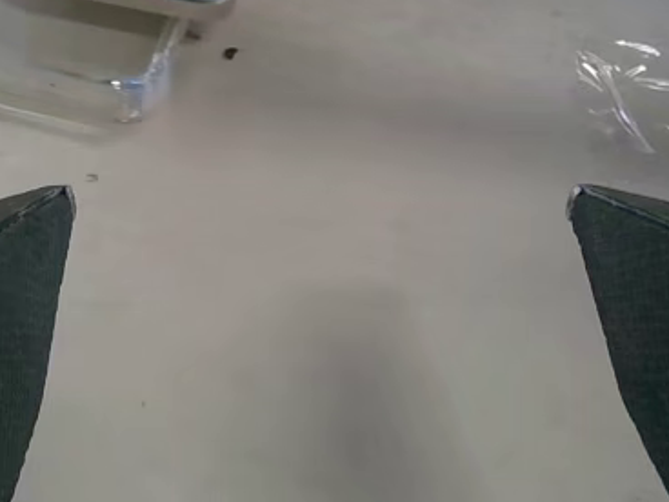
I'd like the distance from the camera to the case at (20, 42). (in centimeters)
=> 15.5 cm
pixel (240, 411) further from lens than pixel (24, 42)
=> nope
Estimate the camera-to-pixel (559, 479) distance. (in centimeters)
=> 12.6 cm
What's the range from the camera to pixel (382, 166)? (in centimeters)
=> 15.9 cm
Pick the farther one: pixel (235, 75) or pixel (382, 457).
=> pixel (235, 75)
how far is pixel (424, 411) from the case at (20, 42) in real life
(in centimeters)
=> 11.8 cm
